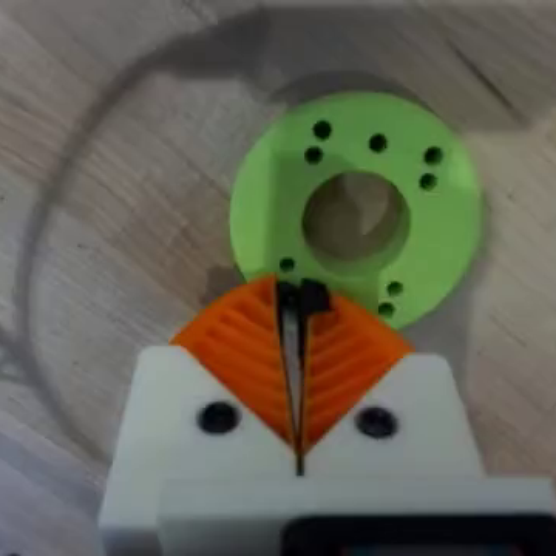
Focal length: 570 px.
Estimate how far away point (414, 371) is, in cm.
15.6
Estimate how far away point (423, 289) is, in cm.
20.3
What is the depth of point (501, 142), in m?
0.20
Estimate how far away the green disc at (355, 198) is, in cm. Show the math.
True size ≈ 8.5 cm
Opposite edges: (245, 162), (479, 239)
Size in the image = √((479 − 245)² + (239 − 162)²) = 246 px
Depth = focal length × true size ÷ size in the image = 570 × 8.5 ÷ 246 = 19.7 cm
